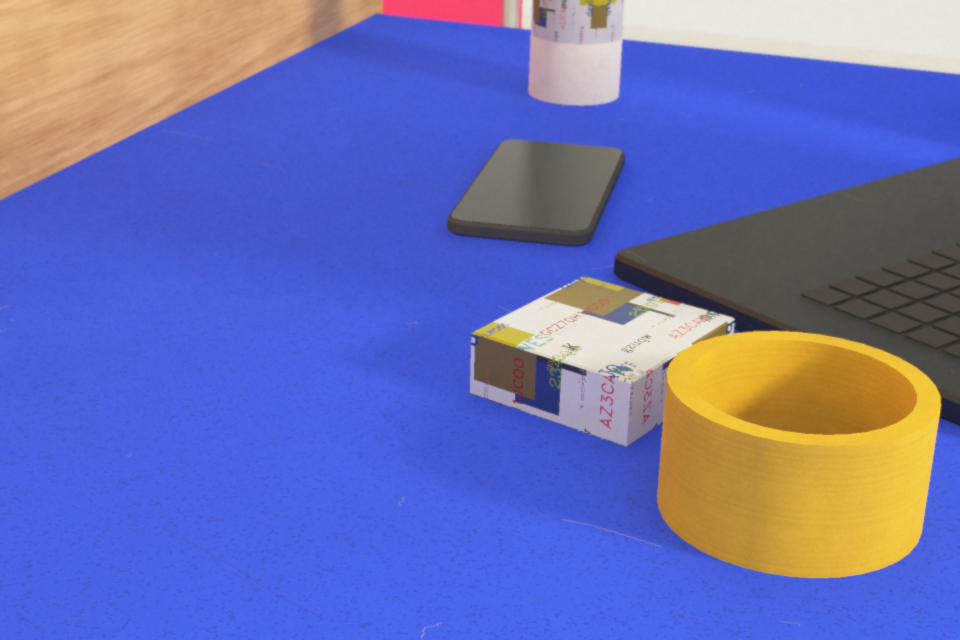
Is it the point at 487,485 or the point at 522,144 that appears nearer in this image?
the point at 487,485

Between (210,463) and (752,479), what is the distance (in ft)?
0.647

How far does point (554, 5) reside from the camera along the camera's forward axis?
1.036 metres

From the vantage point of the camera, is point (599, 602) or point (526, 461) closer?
point (599, 602)

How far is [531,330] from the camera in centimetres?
64.0

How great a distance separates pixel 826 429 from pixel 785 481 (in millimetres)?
85

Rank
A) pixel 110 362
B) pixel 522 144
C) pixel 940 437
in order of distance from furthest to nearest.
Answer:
1. pixel 522 144
2. pixel 110 362
3. pixel 940 437

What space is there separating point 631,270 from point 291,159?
257 mm

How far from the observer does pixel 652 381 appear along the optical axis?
61.2 centimetres

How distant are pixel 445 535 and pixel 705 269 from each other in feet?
0.834

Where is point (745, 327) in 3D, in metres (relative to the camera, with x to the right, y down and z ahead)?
(0.116, 0.003, 0.710)

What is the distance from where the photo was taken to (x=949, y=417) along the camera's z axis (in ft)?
2.080

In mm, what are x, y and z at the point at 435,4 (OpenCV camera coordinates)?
(-67, -476, 2457)

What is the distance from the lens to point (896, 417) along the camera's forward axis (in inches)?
22.32

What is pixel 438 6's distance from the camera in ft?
8.070

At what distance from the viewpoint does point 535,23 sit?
105.4 cm

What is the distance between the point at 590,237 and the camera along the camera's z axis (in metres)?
0.812

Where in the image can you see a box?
(589, 357)
